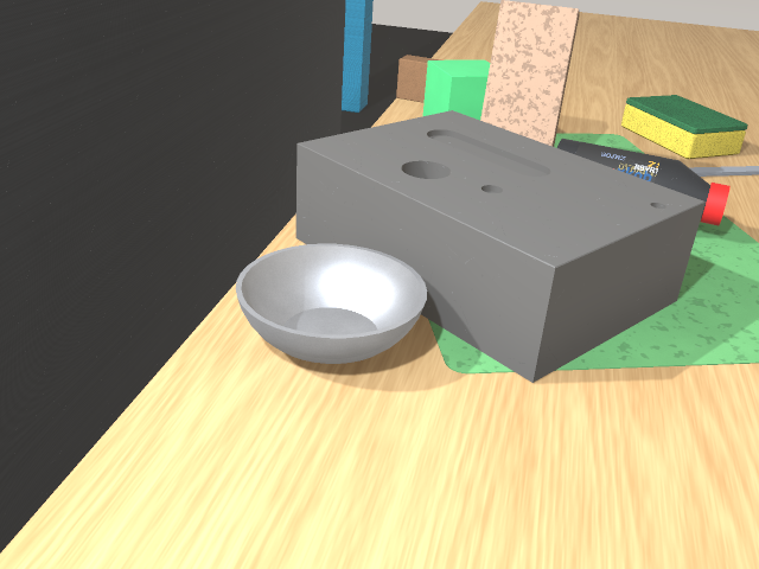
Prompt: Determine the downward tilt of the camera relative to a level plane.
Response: Roughly 29 degrees.

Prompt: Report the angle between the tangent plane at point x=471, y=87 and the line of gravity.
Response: Roughly 0 degrees.

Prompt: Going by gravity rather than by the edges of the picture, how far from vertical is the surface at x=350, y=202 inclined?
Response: Roughly 0 degrees.

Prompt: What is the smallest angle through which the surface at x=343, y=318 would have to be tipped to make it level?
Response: Roughly 0 degrees.

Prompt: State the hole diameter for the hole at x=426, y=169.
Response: Roughly 31 millimetres.

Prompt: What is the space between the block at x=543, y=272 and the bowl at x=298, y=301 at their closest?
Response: Roughly 8 millimetres.

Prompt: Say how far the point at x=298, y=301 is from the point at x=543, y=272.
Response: Roughly 146 millimetres.

